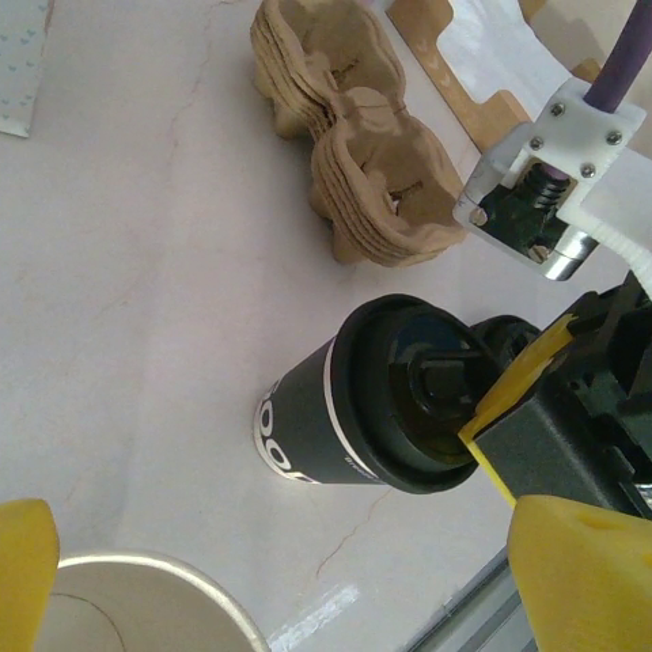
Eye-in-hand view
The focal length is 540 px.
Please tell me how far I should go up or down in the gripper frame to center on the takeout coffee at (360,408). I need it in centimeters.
Move 5.2 cm down.
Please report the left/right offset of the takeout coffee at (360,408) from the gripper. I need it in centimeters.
It's 3.3 cm right.
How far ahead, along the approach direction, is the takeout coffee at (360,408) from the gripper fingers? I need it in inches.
About 4.4 in, forward only.
